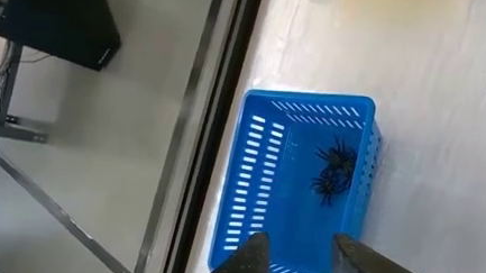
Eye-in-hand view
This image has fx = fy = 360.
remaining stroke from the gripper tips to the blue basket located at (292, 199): 8.0 inches
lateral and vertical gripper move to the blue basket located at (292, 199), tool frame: 0.4 inches right; 2.6 inches down
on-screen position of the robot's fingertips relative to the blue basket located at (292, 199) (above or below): below
